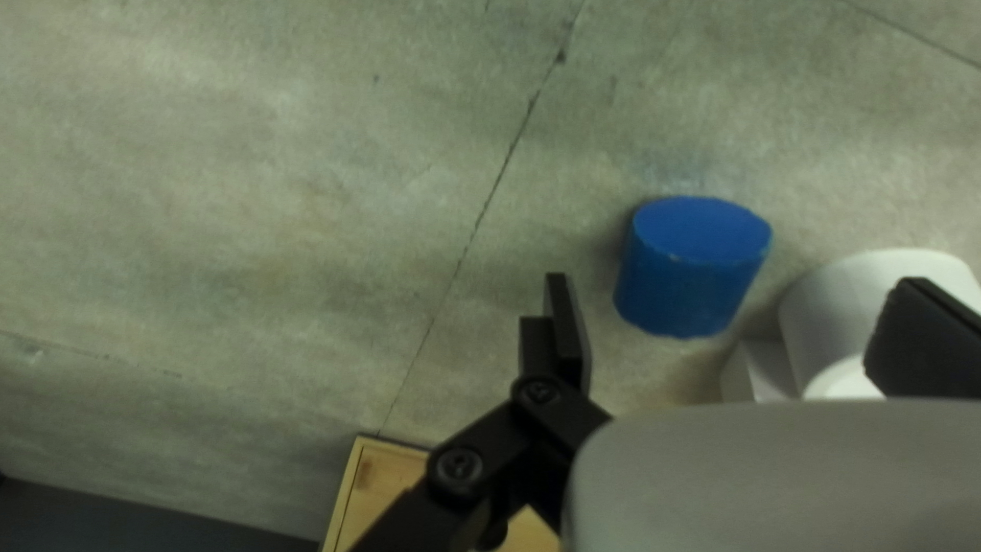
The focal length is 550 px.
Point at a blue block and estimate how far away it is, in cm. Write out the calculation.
Position in the image: (700, 236)
Opposite edges: (675, 336), (709, 197)
Size in pixels = √((709 - 675)² + (336 - 197)²) = 143 px
Actual size ≈ 4.9 cm
Distance from the camera = focal length × actual size / size in pixels = 550 × 4.9 / 143 = 18.8 cm
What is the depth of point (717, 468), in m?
0.072
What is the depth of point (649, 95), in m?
0.161
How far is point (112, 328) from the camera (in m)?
0.293
